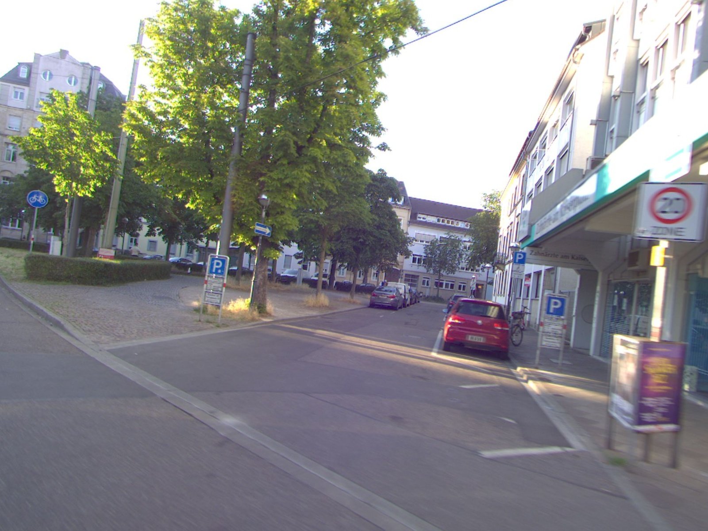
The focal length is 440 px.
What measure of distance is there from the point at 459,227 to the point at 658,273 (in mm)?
61819

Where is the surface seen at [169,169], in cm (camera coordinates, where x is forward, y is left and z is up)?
(1587, 643, 323)

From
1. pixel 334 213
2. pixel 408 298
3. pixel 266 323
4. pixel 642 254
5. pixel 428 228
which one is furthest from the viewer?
pixel 428 228

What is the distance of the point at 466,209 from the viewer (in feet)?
249

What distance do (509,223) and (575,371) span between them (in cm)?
3272

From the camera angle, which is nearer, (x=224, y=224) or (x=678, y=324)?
(x=678, y=324)

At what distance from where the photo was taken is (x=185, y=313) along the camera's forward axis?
1292 centimetres

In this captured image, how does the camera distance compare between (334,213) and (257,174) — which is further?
(334,213)

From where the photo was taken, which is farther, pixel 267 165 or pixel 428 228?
pixel 428 228

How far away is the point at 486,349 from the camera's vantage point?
10.9 m

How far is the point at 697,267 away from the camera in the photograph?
853cm

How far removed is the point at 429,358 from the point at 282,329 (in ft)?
14.0

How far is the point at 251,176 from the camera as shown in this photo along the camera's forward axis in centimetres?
1361

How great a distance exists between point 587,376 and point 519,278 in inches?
226

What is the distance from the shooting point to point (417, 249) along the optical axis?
2715 inches

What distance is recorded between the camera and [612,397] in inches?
291

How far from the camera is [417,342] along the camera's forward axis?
12800 mm

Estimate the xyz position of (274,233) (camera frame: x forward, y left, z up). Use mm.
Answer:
(14243, 2539, 988)

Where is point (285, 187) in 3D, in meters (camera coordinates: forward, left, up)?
(13.56, 2.08, 2.27)

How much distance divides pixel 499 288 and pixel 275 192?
35.0 metres

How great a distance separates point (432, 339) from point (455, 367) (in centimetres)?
538

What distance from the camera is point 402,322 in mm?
20069

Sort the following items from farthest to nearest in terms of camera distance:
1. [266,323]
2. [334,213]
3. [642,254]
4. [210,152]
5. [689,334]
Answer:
[334,213] → [210,152] → [266,323] → [642,254] → [689,334]
